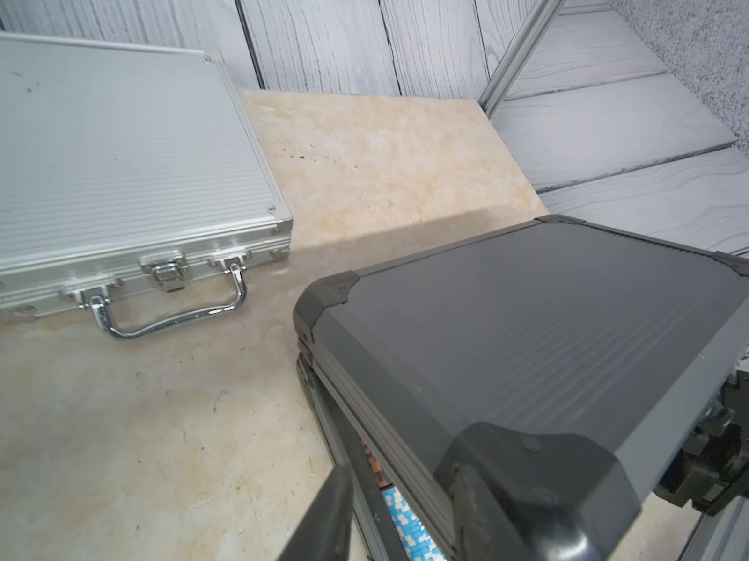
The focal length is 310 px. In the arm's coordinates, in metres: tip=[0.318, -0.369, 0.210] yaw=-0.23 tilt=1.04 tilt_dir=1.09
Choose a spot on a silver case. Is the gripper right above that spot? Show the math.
Silver case: pixel (94, 160)
Where the gripper would land: (293, 473)
Offset right in the picture ≈ -0.179 m
Offset up in the picture ≈ 0.187 m
Picture right, in the arm's axes = (cos(yaw), sin(yaw)) = (cos(-0.23), sin(-0.23)) = (0.974, -0.228)
Picture up, in the arm's axes = (-sin(yaw), cos(yaw)) = (0.228, 0.974)
Move = offset right × picture right + offset up × picture up = -0.179 × (0.974, -0.228) + 0.187 × (0.228, 0.974) = (-0.132, 0.223) m
Goal = tip + move = (0.318, -0.369) + (-0.132, 0.223) = (0.186, -0.146) m
Distance to move = √((-0.132)² + 0.223²) = 0.259 m
Lined up (within 0.02 m)? 0.259 ≥ 0.02, so no
